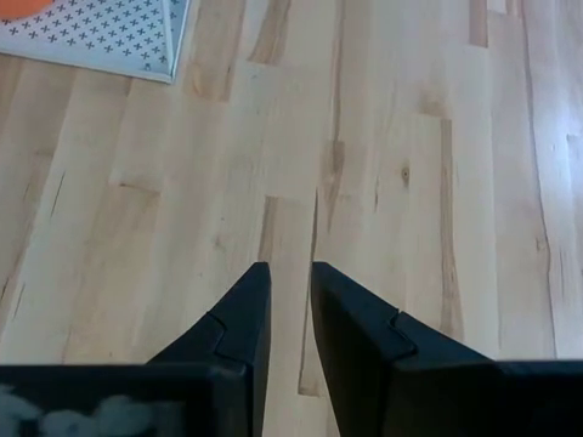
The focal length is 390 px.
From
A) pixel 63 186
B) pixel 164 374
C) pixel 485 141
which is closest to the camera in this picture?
pixel 164 374

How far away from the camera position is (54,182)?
300 millimetres

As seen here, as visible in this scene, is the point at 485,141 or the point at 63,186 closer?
the point at 63,186

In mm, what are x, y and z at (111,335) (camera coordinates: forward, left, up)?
(284, 135, -87)

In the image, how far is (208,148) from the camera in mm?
338

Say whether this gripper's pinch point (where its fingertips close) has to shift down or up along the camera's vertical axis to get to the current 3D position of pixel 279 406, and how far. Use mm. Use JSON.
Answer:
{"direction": "down", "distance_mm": 126}

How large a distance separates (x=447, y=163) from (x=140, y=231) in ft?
0.952

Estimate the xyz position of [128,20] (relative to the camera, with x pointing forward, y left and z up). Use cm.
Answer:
(34.8, 14.9, 18.1)

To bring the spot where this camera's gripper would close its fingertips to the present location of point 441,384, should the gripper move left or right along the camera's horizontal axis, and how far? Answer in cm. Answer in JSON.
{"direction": "right", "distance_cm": 1.7}

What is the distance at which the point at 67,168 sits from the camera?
12.01 inches

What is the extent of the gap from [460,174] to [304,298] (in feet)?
0.648

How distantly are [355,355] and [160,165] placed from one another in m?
0.285

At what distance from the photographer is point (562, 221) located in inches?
15.99

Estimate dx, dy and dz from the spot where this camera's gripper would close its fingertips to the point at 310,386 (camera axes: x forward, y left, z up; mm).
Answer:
(202, -12, -114)

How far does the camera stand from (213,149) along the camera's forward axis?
0.339 m

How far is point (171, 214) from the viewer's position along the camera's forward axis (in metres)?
0.316

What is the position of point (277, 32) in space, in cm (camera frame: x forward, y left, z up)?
(38.4, 1.4, 18.2)

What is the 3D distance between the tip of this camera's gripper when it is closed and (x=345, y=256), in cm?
23.9

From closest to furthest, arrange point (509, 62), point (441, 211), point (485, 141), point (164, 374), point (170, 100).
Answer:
point (164, 374)
point (170, 100)
point (441, 211)
point (485, 141)
point (509, 62)

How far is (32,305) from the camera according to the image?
0.276 m

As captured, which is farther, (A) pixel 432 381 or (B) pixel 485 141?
(B) pixel 485 141

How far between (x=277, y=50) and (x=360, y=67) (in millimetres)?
84

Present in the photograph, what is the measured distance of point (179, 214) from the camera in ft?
1.044

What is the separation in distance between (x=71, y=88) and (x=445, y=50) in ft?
1.215

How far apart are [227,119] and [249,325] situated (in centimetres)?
30.3

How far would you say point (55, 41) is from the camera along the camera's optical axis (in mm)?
326
